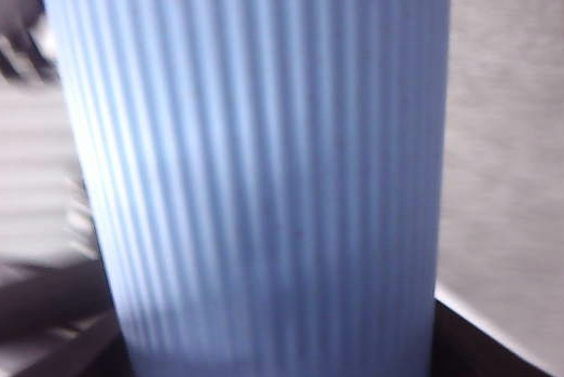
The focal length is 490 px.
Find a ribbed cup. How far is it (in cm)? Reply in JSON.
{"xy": [259, 189], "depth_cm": 6.8}
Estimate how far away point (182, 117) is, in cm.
6.5
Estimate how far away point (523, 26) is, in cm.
24.2
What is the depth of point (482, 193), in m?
0.28
